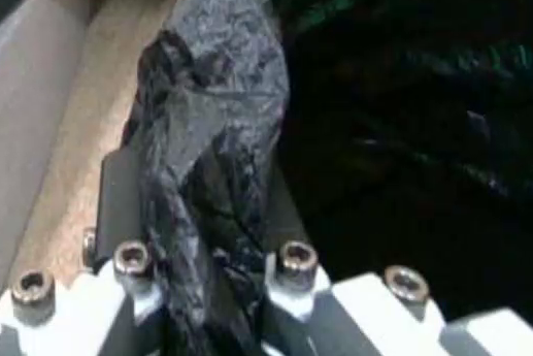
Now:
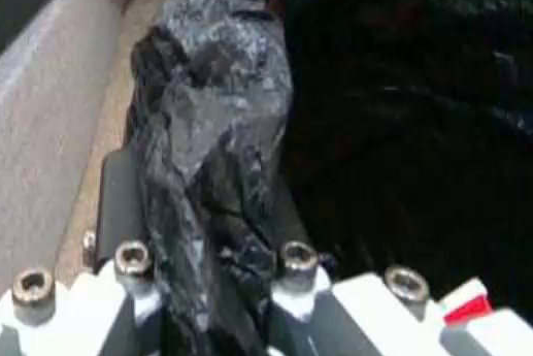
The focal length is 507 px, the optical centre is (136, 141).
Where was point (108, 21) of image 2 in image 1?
[70, 31]
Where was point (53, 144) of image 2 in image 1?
[12, 146]
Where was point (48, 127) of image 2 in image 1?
[8, 129]
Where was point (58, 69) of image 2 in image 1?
[18, 76]
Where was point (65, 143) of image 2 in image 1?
[25, 145]
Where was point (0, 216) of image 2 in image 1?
out of view
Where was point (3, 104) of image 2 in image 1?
out of view
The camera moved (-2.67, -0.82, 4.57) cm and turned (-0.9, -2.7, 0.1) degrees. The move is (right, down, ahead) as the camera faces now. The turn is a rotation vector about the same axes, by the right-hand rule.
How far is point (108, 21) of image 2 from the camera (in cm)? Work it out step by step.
Same point in image 1: (70, 31)
Lens distortion: small, but non-square pixels can throw off triangulation
Estimated depth ≈ 84.0 cm
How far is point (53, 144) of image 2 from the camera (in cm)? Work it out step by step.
Same point in image 1: (12, 146)
Lens distortion: small
Without the rotation = (12, 146) rotated by (0.9, 2.7, -0.1) degrees = (37, 138)
Disparity in x = 37 - 53 = -16 px
Pixels from centre = 37 - 136 = -99 px
Depth = (focal length · move right - pixels from centre · move ahead) / disparity = (507 · (-2.67) - (-99) · 4.57) / (-16) = (-1353.69 - (-452.43)) / (-16) = -901.26 / (-16) = 56.3 cm
